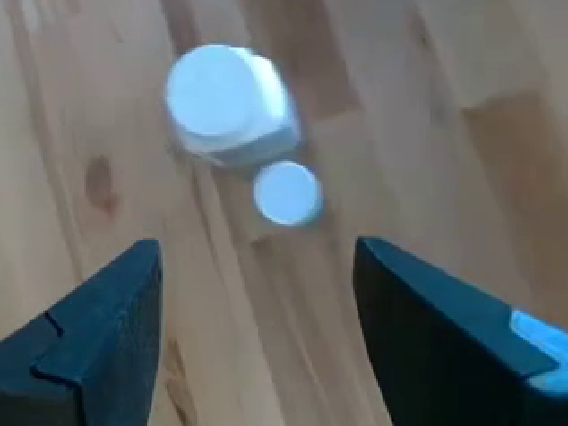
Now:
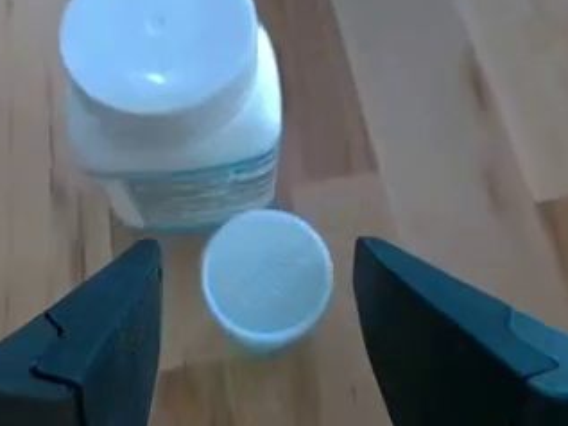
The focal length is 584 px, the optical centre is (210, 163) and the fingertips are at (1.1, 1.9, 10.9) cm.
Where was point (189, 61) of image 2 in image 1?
[227, 110]
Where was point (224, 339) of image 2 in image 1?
[277, 226]
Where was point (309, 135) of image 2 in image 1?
[317, 89]
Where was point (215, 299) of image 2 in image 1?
[266, 210]
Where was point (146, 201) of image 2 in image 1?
[224, 158]
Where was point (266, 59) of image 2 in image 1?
[270, 84]
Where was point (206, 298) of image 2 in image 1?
[261, 209]
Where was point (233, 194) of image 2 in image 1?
[271, 145]
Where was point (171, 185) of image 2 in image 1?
[235, 151]
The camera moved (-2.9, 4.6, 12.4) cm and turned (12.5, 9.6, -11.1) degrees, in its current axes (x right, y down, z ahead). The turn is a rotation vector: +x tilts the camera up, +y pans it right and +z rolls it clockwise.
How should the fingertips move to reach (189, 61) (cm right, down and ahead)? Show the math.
In image 1: (227, 110)
Lens distortion: small
With the camera's turn undone = (227, 110) rotated by (-12.5, -9.6, 11.1) degrees = (126, 232)
Shift in y = 232 - 61 = 171 px
Pixels from centre = 232 - 163 = 69 px
Depth = (focal length * move down - pixels from centre * move ahead) / shift = (584 * 4.6 - 69 * 12.4) / 171 = (2686.4 - 855.6) / 171 = 1830.8 / 171 = 10.7 cm
Right of the camera = (x - centre x) * depth / focal length = (189 - 210) * 10.7 / 584 = -0.4 cm
Down from the camera = (y - centre y) * depth / focal length = (61 - 163) * 10.7 / 584 = -1.9 cm
From the fingertips = (right, down, depth) - fingertips = (-0.4, -1.9, 10.7) - (1.1, 1.9, 10.9) = (-1.5, -3.8, -0.2) cm
Between the fingers? no
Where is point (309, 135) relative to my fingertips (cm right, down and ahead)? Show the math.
In image 1: (317, 89)
Lens distortion: small
With the camera's turn undone = (317, 89) rotated by (-12.5, -9.6, 11.1) degrees = (218, 229)
Shift in y = 229 - 135 = 94 px
Pixels from centre = 229 - 163 = 66 px
Depth = (focal length * move down - pixels from centre * move ahead) / shift = (584 * 4.6 - 66 * 12.4) / 94 = (2686.4 - 818.4) / 94 = 1868 / 94 = 19.9 cm
Right of the camera = (x - centre x) * depth / focal length = (309 - 210) * 19.9 / 584 = 3.4 cm
Down from the camera = (y - centre y) * depth / focal length = (135 - 163) * 19.9 / 584 = -1.0 cm
From the fingertips = (right, down, depth) - fingertips = (3.4, -1.0, 19.9) - (1.1, 1.9, 10.9) = (2.3, -2.9, 9.0) cm
Between the fingers? no
